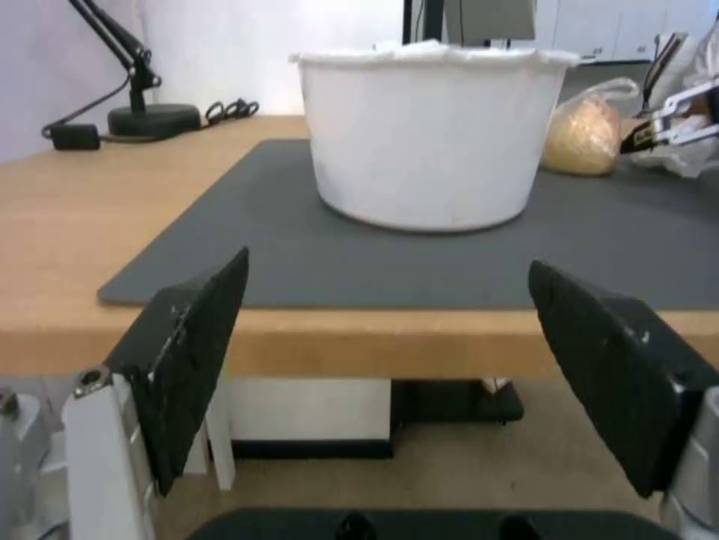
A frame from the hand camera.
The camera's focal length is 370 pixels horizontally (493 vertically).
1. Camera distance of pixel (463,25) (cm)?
Roughly 185.2cm.
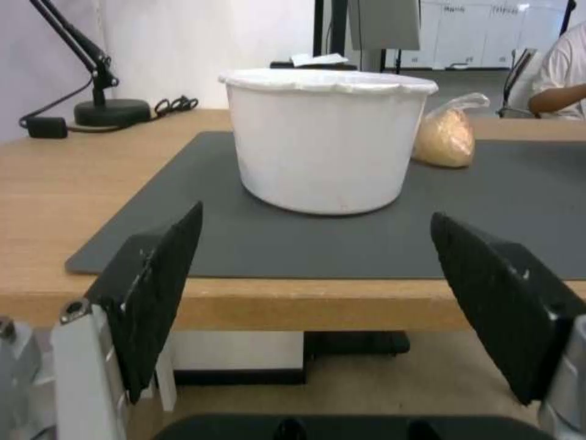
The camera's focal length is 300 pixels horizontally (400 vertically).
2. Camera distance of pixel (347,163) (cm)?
Roughly 27.0cm.
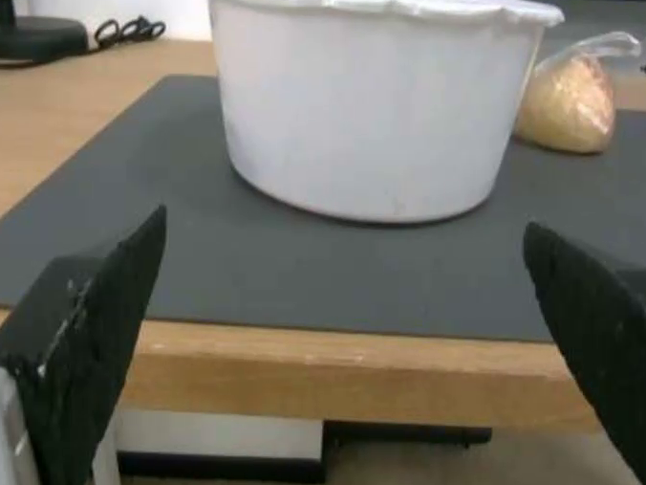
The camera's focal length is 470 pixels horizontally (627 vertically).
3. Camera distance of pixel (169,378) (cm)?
Roughly 20.6cm.
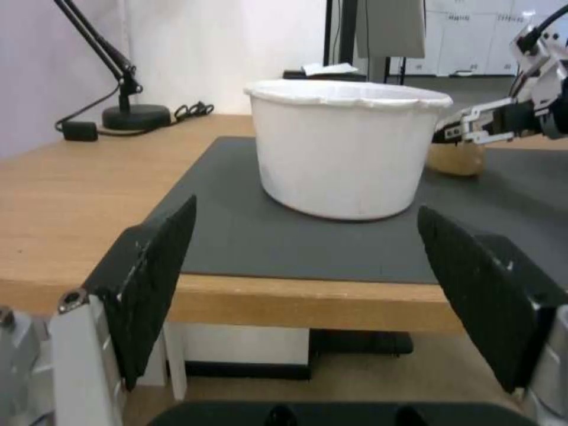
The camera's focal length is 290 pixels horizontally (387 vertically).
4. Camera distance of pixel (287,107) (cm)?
Roughly 26.4cm.
